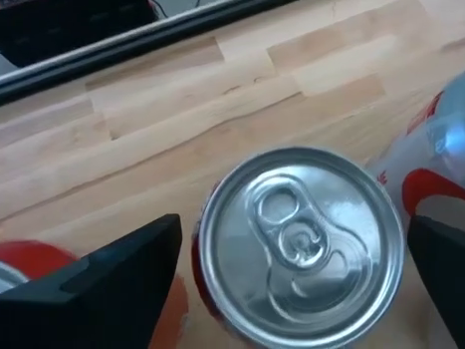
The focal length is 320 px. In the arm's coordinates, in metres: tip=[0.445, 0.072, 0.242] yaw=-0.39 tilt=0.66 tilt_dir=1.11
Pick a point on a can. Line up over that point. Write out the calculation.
Can: at (302, 284)
Going straight down, the gripper lands at: (264, 261)
Gap right in the picture ~ 0.000 m
Gap up in the picture ~ -0.017 m
Picture right, in the arm's axes = (cos(yaw), sin(yaw)) = (cos(-0.39), sin(-0.39)) = (0.925, -0.380)
Picture up, in the arm's axes = (-sin(yaw), cos(yaw)) = (0.380, 0.925)
Move = gap right * picture right + gap up * picture up = 0.000 * (0.925, -0.380) + (-0.017) * (0.380, 0.925) = (-0.006, -0.016) m
Target = tip + move = (0.445, 0.072) + (-0.006, -0.016) = (0.439, 0.056) m
Distance to move = sqrt((-0.006)**2 + (-0.016)**2) = 0.017 m
Already lined up (within 0.02 m)? 0.017 < 0.02, so yes
